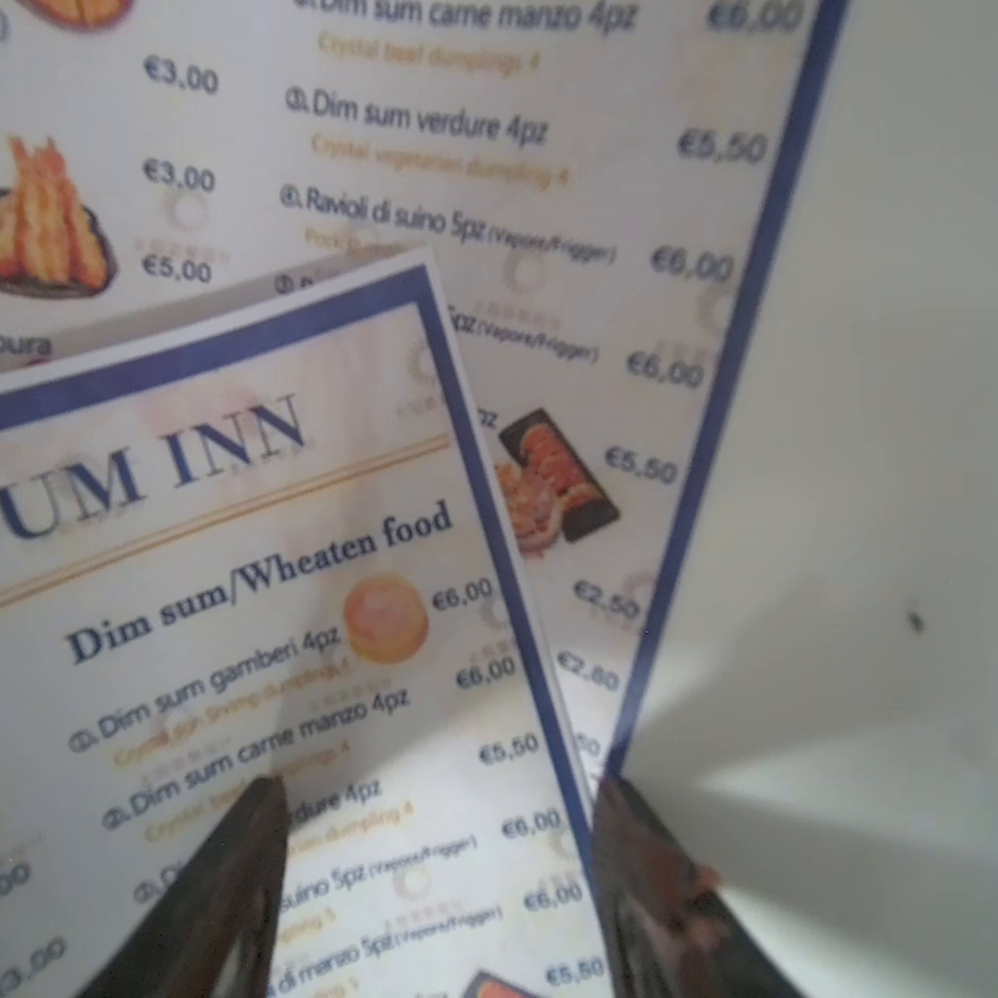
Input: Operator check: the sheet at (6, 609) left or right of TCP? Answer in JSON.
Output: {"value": "left"}
